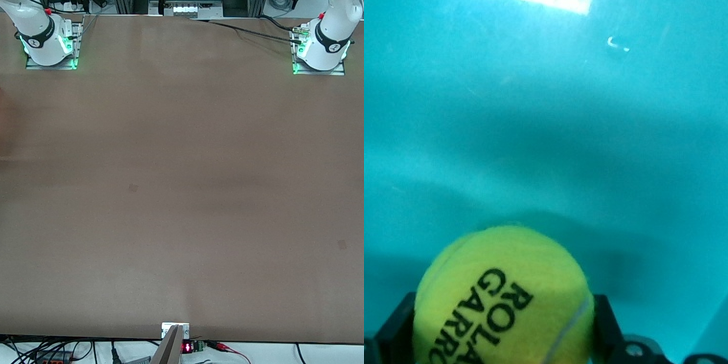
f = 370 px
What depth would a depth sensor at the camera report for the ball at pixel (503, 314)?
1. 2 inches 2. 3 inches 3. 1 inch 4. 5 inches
4
